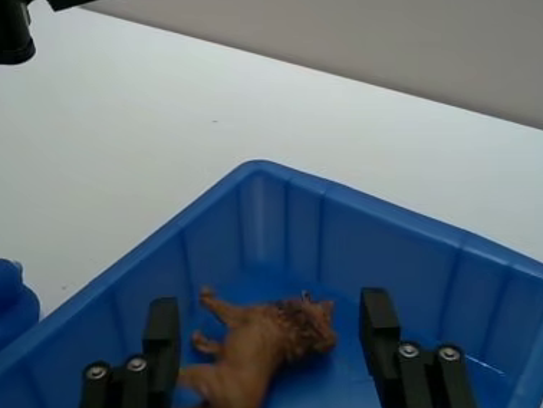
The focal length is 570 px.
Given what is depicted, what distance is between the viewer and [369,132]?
0.476 m

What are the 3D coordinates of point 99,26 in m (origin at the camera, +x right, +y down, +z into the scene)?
(-0.205, -0.212, 0.656)

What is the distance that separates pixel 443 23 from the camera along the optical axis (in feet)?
1.589

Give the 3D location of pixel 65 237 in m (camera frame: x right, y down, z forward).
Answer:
(-0.143, 0.023, 0.389)

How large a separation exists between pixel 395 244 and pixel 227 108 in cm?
26.9

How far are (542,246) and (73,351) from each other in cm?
29.1

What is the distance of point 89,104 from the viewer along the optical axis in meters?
0.521

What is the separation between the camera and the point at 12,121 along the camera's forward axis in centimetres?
50.0

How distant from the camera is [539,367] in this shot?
0.711ft

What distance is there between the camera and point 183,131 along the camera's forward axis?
485 mm

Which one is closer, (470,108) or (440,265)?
(440,265)

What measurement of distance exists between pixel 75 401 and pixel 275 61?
41.7 cm

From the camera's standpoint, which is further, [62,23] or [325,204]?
[62,23]

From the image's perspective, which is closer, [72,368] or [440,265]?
[72,368]

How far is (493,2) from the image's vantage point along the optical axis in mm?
452

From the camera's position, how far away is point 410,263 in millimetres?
290

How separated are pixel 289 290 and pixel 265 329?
0.059 meters
